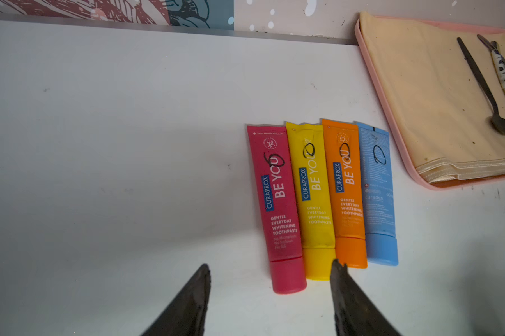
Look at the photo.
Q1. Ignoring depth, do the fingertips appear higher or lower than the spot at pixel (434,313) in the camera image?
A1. higher

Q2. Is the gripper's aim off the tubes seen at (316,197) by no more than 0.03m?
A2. no

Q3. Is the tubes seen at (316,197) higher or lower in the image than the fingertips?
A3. higher

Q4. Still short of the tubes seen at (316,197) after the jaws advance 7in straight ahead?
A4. no

